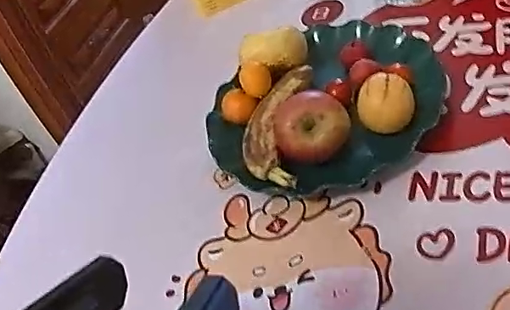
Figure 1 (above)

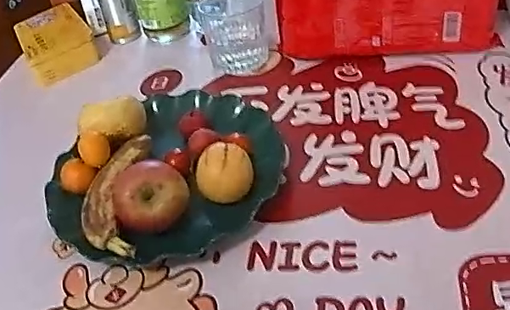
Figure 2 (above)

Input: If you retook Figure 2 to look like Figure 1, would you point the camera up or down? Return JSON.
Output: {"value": "down"}
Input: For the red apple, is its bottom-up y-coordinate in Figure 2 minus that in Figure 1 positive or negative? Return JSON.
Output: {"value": "negative"}
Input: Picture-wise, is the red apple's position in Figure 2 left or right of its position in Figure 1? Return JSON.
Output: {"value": "left"}
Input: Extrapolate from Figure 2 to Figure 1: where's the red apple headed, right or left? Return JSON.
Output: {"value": "right"}
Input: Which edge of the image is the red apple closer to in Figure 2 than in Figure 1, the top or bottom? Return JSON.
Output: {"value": "bottom"}
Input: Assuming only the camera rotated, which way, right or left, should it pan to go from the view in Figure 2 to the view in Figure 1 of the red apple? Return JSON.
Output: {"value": "left"}
